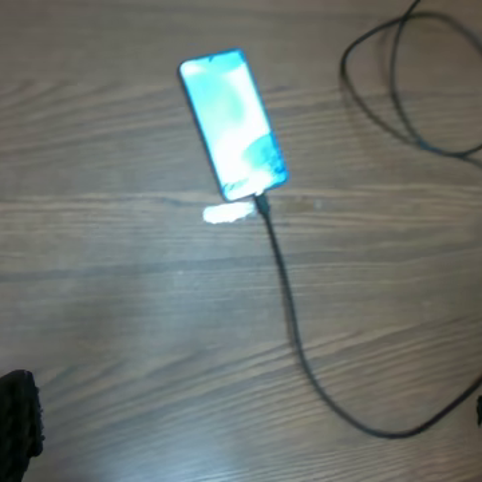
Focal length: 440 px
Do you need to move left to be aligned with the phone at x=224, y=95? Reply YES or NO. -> YES.
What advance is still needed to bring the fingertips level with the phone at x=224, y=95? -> 42 cm from the fingertips.
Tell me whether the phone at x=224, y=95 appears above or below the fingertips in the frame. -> The phone at x=224, y=95 appears above the fingertips in the frame.
